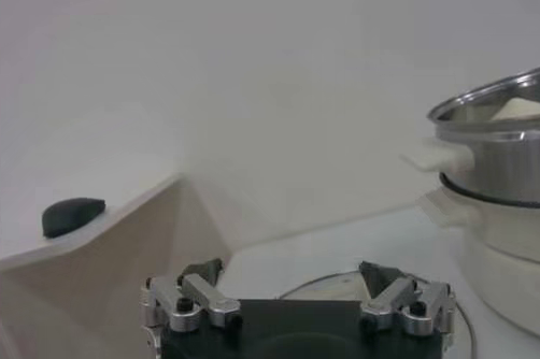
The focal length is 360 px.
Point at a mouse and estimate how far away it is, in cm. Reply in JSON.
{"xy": [72, 214], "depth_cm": 51.5}
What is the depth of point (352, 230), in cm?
69.4
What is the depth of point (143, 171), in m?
0.78
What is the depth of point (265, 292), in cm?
58.2
